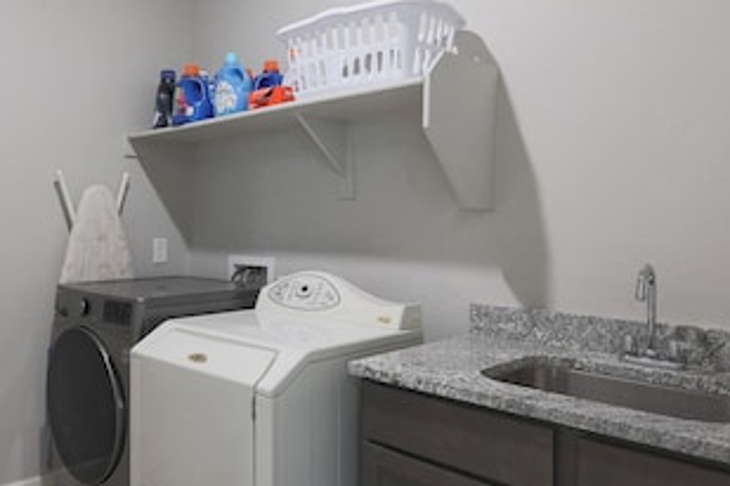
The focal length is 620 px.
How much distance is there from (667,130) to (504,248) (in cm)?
53

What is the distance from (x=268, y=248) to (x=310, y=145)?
0.50 m

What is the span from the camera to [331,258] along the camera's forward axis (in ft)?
8.03

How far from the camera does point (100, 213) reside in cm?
254

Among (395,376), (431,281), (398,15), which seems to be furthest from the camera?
(431,281)

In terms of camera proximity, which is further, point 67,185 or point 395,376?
point 67,185

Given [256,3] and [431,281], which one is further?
[256,3]

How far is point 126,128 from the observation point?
8.86ft

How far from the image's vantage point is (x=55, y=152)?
2.43m

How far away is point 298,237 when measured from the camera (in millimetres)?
2550

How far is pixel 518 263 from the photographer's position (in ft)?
6.52

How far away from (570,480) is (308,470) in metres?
0.62

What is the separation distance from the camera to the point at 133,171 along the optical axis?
2.74 meters

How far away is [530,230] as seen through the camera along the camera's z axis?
196 cm

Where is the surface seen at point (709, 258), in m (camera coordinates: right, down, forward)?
(0.82, 0.03, 1.70)

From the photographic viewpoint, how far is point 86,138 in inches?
99.9

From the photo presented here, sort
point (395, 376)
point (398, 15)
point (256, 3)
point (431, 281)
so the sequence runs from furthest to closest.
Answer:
point (256, 3) → point (431, 281) → point (398, 15) → point (395, 376)

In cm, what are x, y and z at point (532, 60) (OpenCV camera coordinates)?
(48, -55, 194)

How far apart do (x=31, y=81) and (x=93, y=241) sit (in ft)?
2.38

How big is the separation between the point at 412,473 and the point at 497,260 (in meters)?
0.78

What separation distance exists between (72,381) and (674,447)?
194cm

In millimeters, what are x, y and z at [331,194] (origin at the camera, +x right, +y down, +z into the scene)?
(-148, -194, 2434)

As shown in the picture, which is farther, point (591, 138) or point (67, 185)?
point (67, 185)
